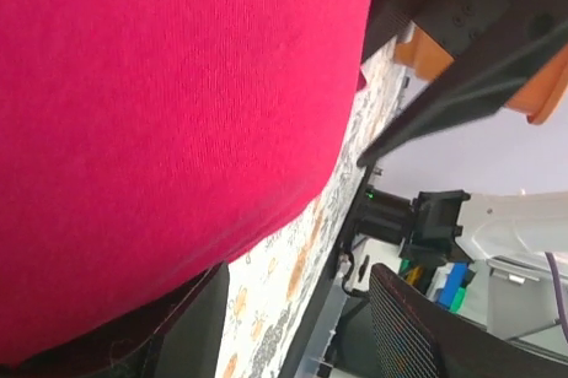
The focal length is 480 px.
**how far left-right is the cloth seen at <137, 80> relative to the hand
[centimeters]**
Left: 2.6 cm.

